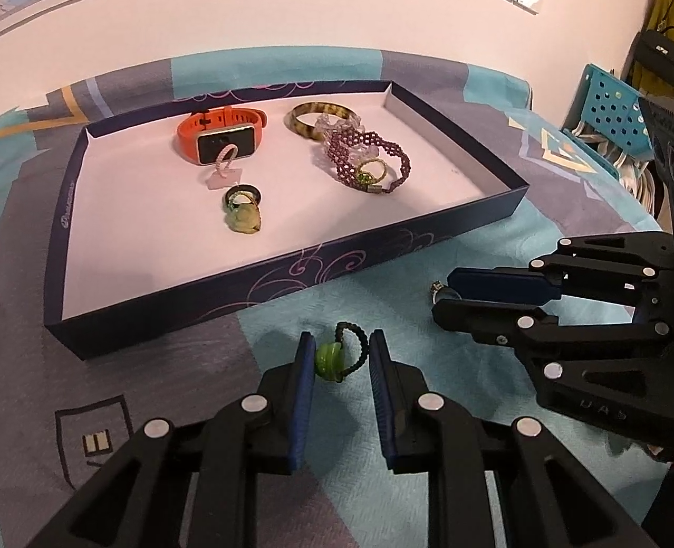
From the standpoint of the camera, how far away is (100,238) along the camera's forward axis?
0.503 feet

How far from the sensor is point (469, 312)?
14.1 cm

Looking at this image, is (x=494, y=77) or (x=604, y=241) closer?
(x=604, y=241)

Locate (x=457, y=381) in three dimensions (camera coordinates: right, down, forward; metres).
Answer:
(0.056, 0.051, 0.140)

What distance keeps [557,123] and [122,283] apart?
975 millimetres

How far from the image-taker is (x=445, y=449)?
0.062 meters

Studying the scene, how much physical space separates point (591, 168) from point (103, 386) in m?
0.569

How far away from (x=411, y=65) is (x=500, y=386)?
40.6 centimetres

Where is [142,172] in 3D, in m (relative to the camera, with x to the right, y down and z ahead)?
(-0.139, -0.071, 0.193)

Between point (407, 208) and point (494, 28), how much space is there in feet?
1.474

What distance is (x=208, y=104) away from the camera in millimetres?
226

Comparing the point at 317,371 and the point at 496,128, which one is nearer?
the point at 317,371

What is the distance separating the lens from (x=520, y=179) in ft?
0.683

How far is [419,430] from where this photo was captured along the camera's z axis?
0.074 m

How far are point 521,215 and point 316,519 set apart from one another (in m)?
0.250

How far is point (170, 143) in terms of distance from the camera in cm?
21.8

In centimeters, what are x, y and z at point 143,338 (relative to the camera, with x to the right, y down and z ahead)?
(-8.6, 3.0, 12.4)

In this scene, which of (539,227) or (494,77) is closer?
(539,227)

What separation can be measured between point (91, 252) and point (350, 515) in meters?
0.184

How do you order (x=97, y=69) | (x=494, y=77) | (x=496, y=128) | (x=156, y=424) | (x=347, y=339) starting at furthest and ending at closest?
(x=494, y=77) → (x=496, y=128) → (x=97, y=69) → (x=347, y=339) → (x=156, y=424)

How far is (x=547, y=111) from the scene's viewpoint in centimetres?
60.5

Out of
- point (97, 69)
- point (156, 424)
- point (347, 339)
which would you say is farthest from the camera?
point (97, 69)

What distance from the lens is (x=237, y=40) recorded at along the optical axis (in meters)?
0.269
